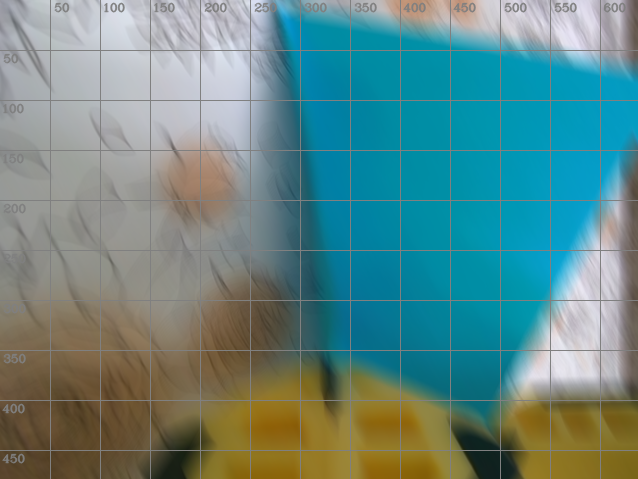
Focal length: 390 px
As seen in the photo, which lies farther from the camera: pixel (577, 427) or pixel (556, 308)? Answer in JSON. {"value": "pixel (556, 308)"}
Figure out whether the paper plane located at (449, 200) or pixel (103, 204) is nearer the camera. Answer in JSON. {"value": "pixel (103, 204)"}
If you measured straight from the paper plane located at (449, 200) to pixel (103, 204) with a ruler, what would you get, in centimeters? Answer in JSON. {"value_cm": 8.6}
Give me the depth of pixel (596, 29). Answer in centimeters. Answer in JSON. {"value_cm": 36.0}
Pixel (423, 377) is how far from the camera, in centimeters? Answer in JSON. {"value_cm": 12.2}
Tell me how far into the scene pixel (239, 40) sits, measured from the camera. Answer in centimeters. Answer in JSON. {"value_cm": 9.5}
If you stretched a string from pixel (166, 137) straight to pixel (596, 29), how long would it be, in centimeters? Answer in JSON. {"value_cm": 43.8}
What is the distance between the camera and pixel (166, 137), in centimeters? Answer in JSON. {"value_cm": 8.3}
